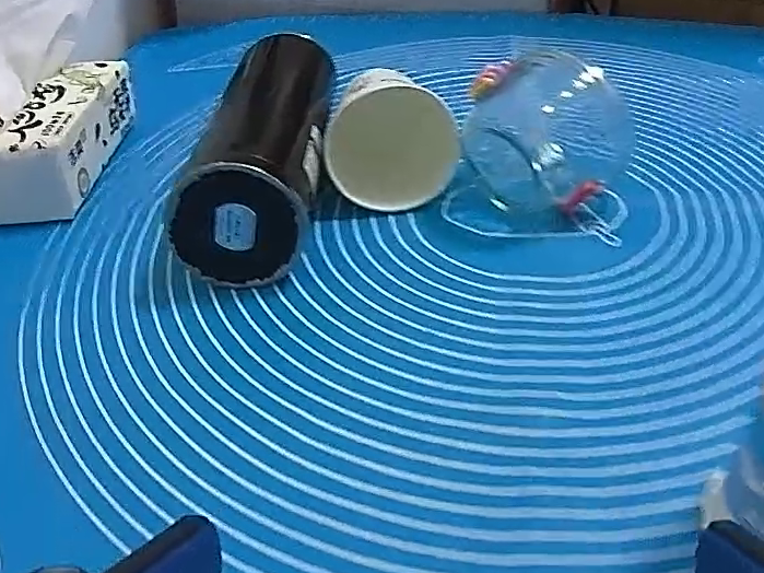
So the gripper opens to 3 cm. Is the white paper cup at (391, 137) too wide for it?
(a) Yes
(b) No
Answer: (a) Yes
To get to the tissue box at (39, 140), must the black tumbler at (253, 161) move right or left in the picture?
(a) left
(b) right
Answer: (a) left
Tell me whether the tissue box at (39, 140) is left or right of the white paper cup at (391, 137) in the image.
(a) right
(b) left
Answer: (b) left
